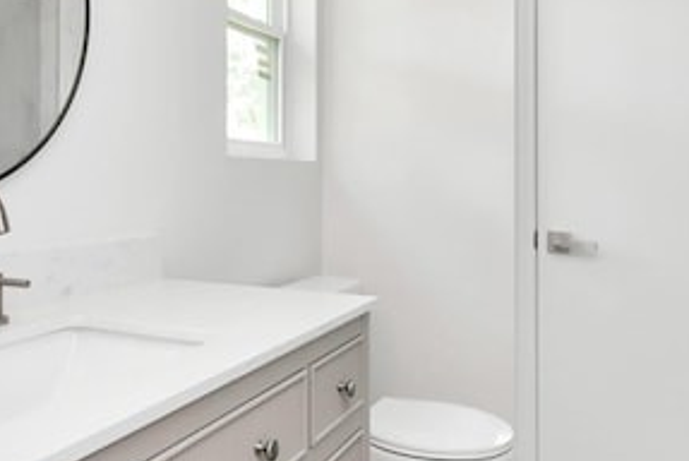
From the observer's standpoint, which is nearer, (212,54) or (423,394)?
(212,54)

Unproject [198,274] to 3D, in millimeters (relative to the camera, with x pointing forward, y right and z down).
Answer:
(1926, -396, 114)

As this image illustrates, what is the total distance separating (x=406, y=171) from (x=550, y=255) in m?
0.55

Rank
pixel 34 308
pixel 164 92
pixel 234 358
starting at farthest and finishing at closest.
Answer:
1. pixel 164 92
2. pixel 34 308
3. pixel 234 358

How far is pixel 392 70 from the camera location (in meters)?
2.59

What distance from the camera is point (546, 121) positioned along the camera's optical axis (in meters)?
2.45

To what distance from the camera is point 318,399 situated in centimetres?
136

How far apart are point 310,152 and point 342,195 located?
20 centimetres

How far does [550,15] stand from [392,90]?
0.58 meters

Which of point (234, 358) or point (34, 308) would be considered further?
point (34, 308)

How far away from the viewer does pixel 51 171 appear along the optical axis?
1.42 meters

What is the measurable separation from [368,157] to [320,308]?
1301 mm

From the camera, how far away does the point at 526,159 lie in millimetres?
2472

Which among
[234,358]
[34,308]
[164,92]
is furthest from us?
[164,92]

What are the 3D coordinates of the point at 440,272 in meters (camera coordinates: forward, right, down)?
(2.57, 0.32, 0.13)

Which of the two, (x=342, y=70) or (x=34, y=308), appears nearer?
(x=34, y=308)

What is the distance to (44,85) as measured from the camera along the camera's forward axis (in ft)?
4.53

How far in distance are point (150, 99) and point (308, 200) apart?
99cm

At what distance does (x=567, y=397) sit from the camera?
8.20 feet

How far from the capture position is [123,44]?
161cm

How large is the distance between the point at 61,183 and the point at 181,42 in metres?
0.57

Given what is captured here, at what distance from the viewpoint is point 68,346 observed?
49.4 inches

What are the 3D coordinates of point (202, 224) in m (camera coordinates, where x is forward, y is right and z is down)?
(1.94, -0.39, -0.02)
